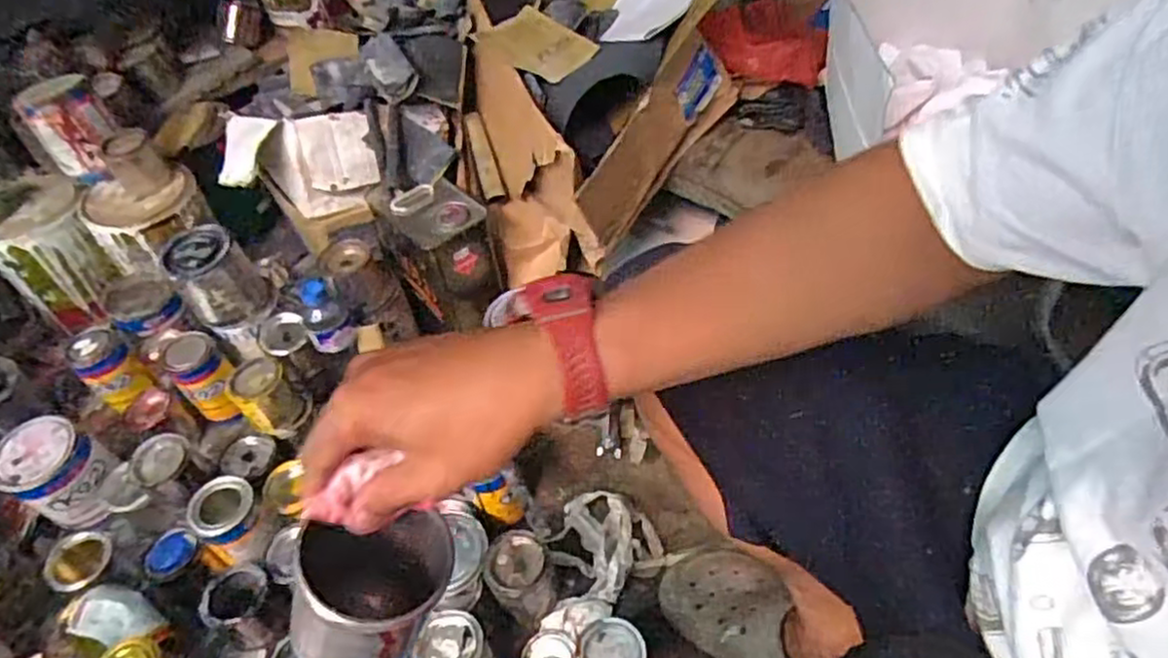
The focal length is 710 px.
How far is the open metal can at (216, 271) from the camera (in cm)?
98.8
